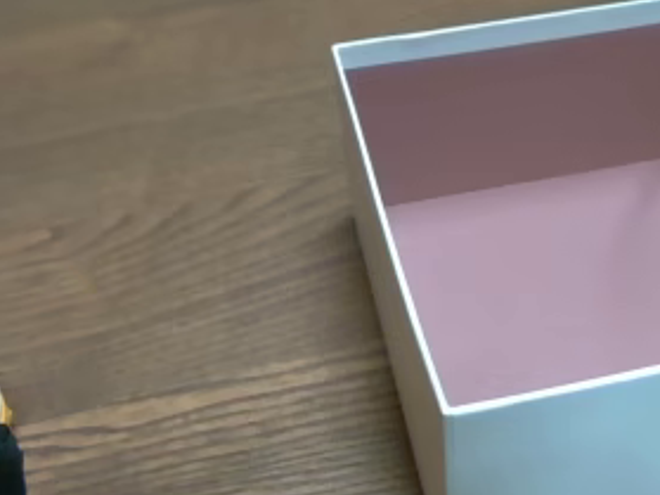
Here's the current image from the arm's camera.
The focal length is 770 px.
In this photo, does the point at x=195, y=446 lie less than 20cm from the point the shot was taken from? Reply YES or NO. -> NO.
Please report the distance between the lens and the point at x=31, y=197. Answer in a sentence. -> From where the picture was taken, the point at x=31, y=197 is about 41.6cm away.
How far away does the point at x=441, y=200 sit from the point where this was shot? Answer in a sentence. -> From the lens, the point at x=441, y=200 is about 37.2cm away.
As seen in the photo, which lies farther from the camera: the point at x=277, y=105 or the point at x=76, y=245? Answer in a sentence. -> Between the point at x=277, y=105 and the point at x=76, y=245, the greater distance from the camera belongs to the point at x=277, y=105.
